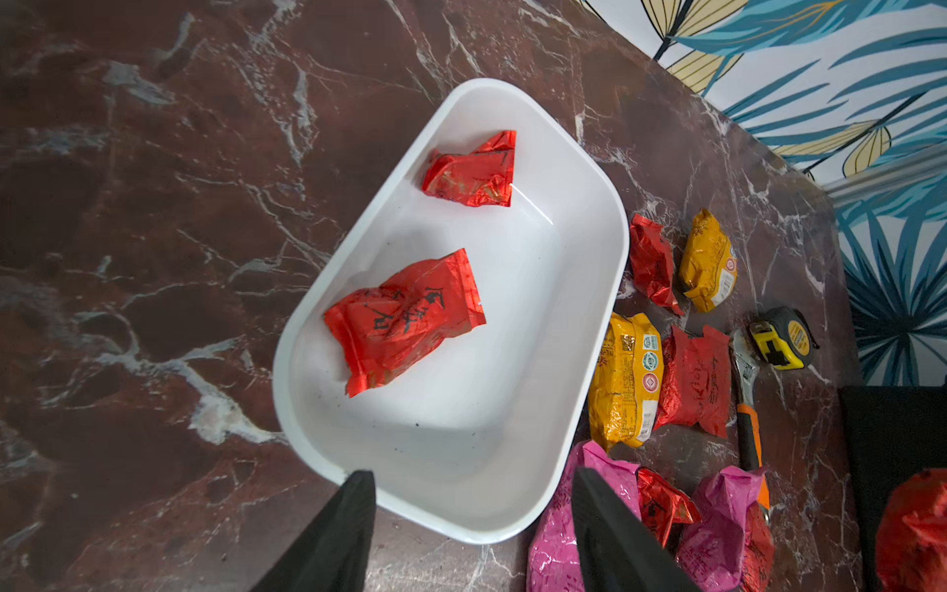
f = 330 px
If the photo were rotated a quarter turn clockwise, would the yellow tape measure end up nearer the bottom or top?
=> bottom
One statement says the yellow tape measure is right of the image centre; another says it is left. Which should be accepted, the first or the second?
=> the first
